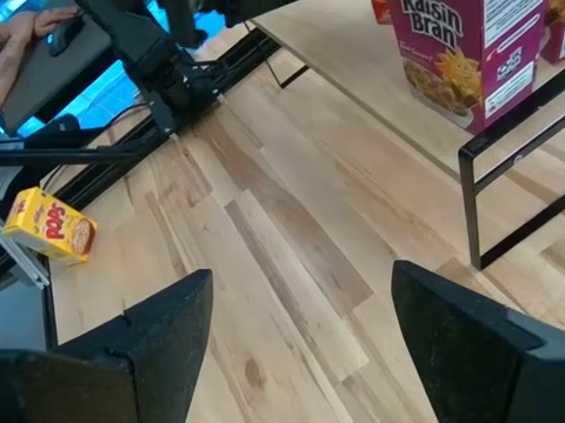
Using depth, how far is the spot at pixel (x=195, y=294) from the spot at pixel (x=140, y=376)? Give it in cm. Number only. 2.7
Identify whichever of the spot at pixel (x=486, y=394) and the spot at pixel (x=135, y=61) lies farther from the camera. spot at pixel (x=135, y=61)
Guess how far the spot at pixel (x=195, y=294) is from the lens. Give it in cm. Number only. 8.6
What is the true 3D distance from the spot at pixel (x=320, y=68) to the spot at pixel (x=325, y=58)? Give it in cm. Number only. 1.4
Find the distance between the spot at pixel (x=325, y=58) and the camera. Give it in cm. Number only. 37.8
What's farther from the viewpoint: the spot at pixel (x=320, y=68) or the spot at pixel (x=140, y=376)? spot at pixel (x=320, y=68)
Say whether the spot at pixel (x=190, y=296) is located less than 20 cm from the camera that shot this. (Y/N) Y
